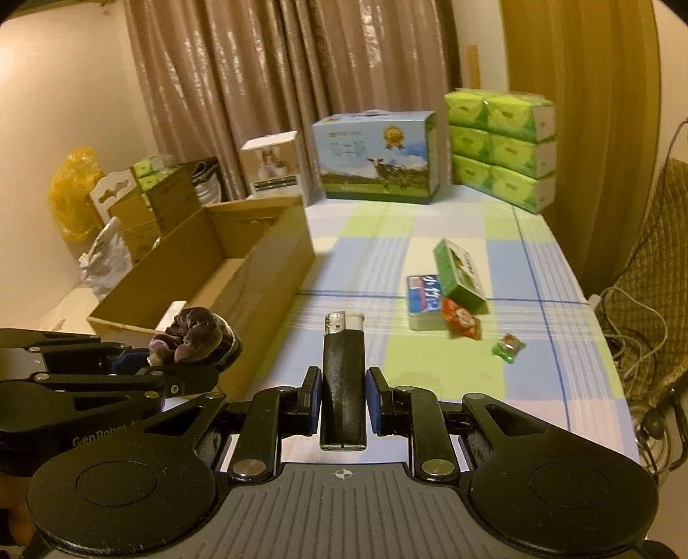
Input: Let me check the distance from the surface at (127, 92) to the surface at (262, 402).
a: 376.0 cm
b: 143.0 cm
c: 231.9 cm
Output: c
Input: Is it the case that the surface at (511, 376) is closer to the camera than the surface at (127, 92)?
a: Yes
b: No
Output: a
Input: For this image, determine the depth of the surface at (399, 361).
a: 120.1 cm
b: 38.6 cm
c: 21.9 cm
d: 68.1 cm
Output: b
